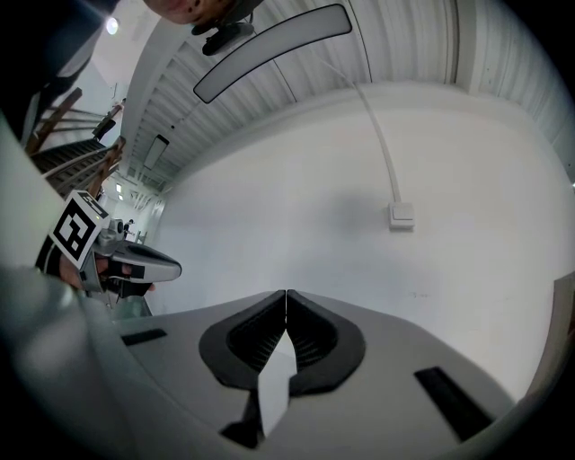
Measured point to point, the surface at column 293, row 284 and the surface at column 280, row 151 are 77 centimetres apart.
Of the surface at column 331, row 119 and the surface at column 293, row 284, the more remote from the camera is the surface at column 331, row 119.
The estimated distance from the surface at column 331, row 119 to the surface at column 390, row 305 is 99 centimetres.
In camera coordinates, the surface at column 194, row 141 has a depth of 152 centimetres.
